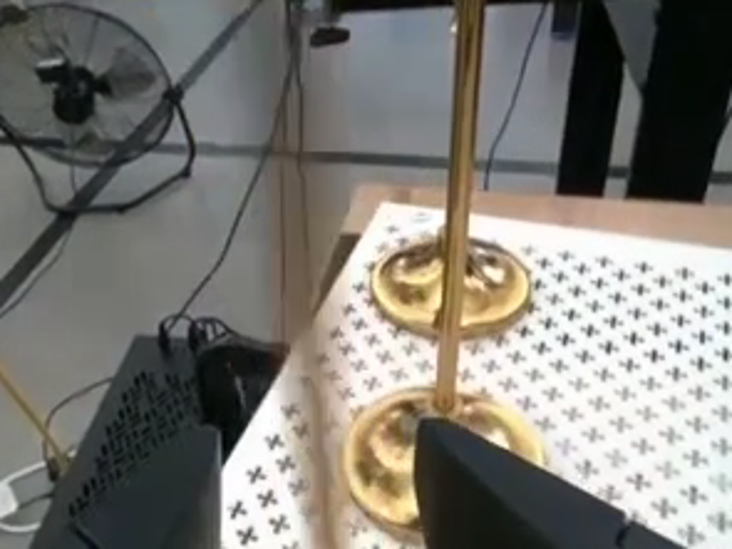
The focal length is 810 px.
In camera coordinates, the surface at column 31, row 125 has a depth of 221cm.
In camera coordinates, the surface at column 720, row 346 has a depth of 32cm.
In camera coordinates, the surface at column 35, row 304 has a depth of 193cm.
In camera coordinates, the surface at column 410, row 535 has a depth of 25cm.
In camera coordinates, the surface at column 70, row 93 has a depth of 213cm.
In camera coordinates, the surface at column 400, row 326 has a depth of 33cm.
